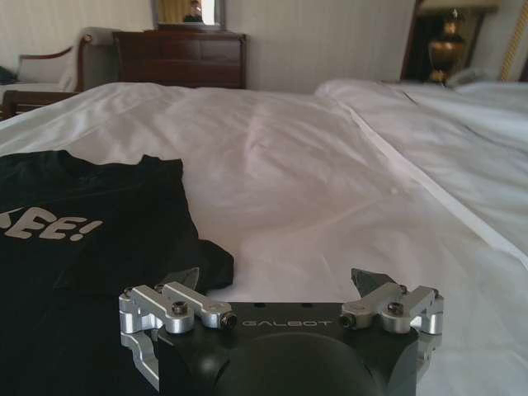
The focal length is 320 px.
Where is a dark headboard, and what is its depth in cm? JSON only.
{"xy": [186, 58], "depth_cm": 281.9}
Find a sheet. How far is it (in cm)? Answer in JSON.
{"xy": [292, 187], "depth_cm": 54.2}
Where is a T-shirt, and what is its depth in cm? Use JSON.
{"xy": [91, 231], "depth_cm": 40.2}
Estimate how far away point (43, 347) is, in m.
0.26
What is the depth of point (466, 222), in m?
0.42
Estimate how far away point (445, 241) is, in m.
0.39
